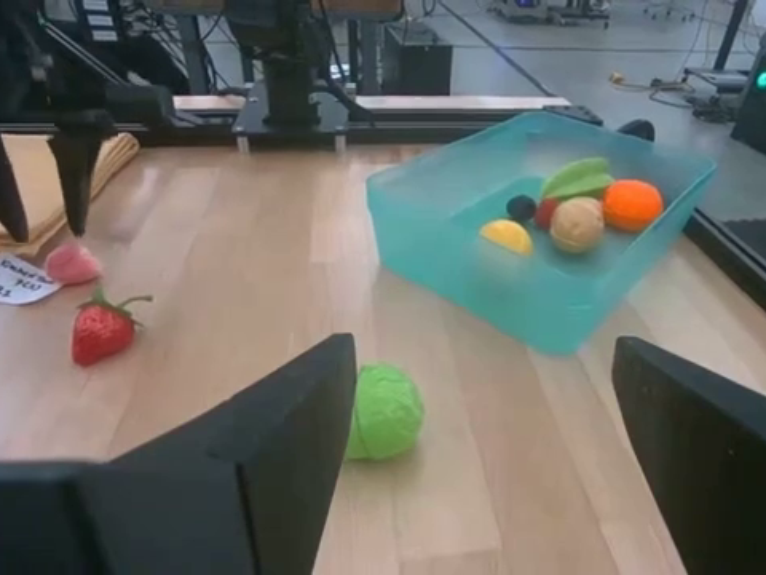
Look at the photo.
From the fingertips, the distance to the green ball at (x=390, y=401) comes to 15 centimeters.
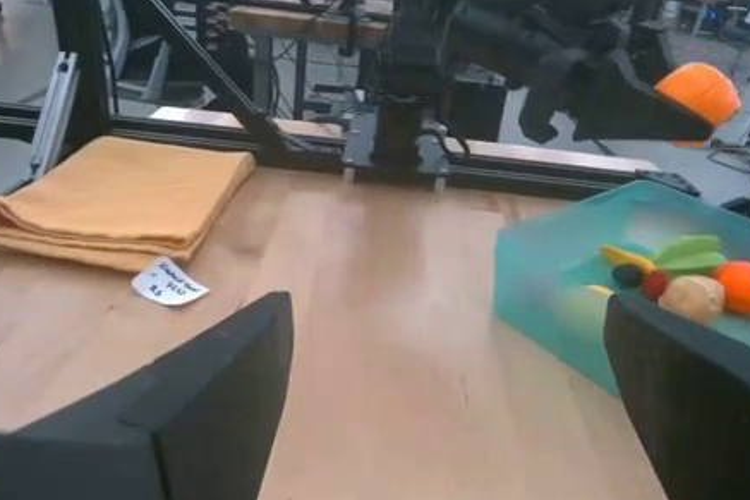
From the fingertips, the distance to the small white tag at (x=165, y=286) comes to 37 centimeters.
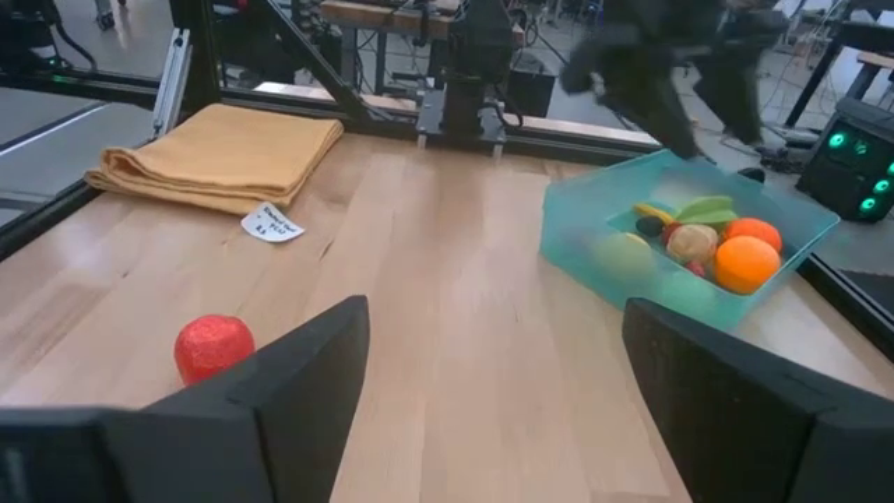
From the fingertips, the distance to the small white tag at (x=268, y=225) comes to 35 centimeters.
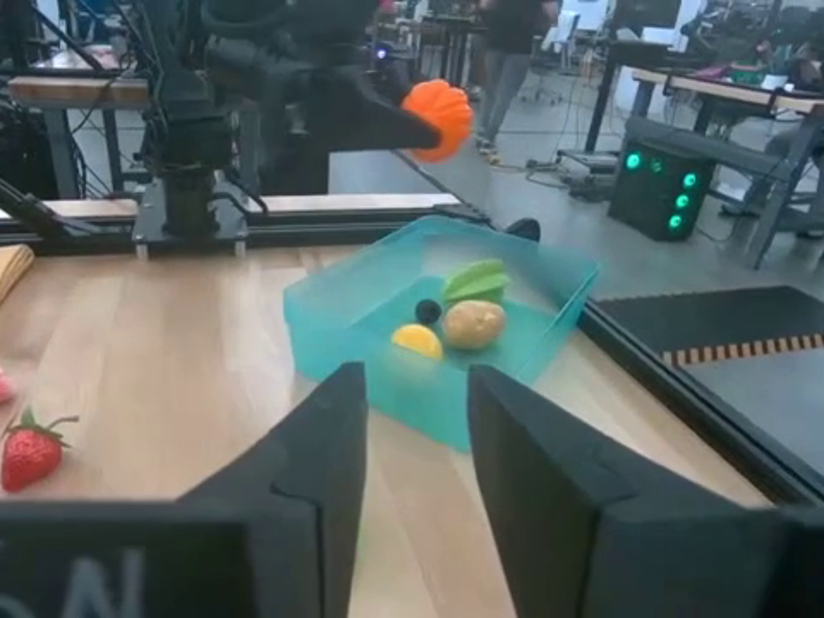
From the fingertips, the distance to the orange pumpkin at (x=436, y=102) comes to 35 centimeters.
